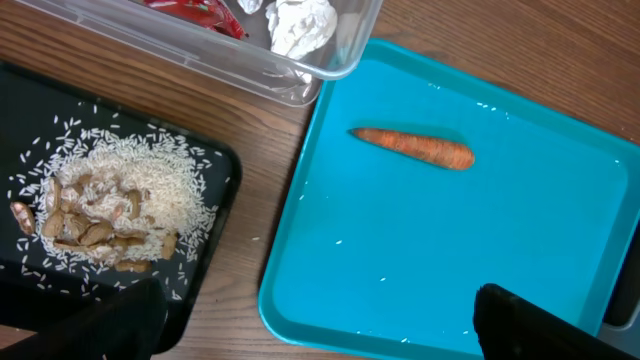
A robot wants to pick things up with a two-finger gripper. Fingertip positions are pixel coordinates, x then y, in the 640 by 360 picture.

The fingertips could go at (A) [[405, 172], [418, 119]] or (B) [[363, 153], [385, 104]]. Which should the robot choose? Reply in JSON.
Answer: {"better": "A", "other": "off_balance"}

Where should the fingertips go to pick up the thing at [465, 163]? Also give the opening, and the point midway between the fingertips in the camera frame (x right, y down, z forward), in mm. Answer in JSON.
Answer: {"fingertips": [[404, 167], [415, 123]], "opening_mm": 44, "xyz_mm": [89, -35, 323]}

